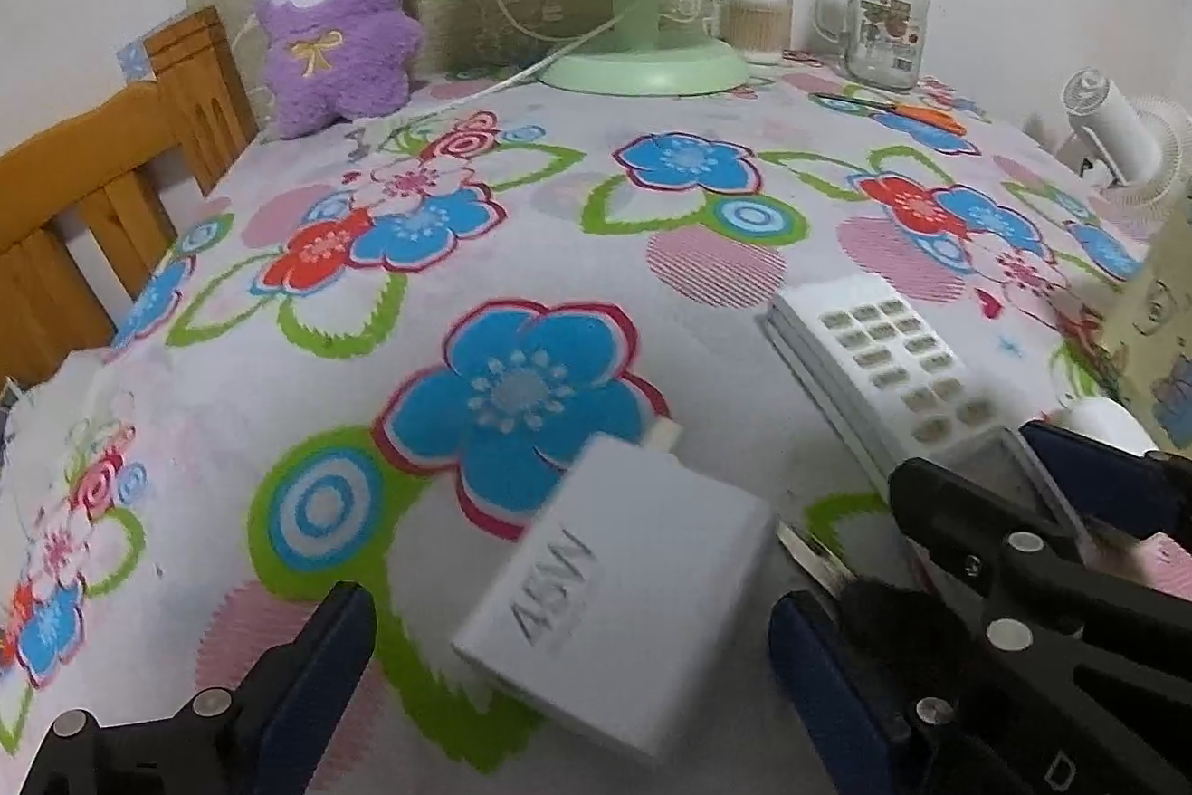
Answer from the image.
Measured across, the white charger at (609,612) comes to four centimetres.
